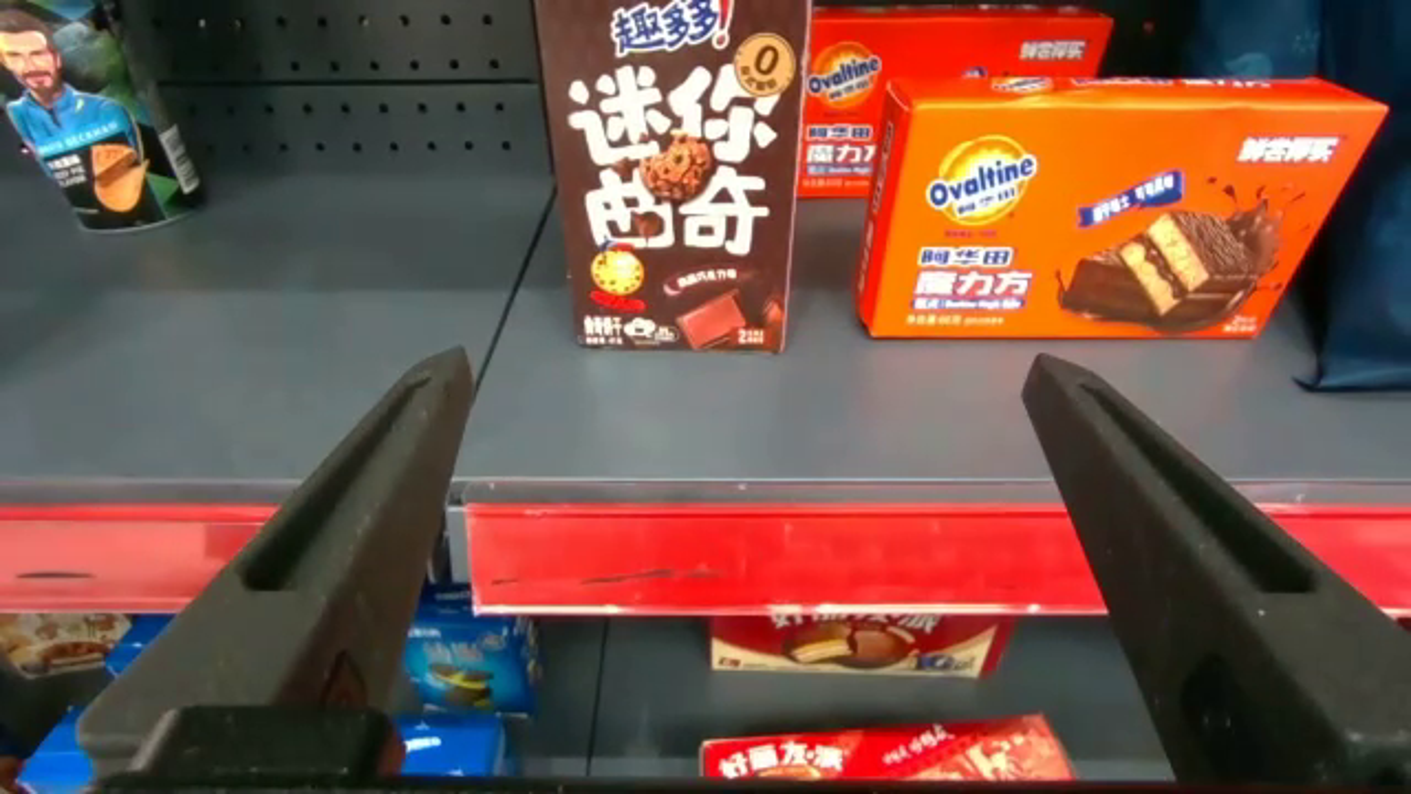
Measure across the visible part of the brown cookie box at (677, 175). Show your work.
Physical size ≈ 8.6 cm
Opposite edges: (556, 175), (794, 175)
Apparent size = 794 − 556 = 238 px
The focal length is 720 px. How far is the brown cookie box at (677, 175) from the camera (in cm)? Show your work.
Depth = focal length × physical size ÷ apparent size = 720 × 8.6 ÷ 238 = 26.0 cm
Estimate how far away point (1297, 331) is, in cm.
31.9
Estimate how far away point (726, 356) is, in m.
0.308
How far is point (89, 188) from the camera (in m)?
0.379
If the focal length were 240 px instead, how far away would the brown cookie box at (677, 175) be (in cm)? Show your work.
Depth = focal length × physical size ÷ apparent size = 240 × 8.6 ÷ 238 = 8.7 cm
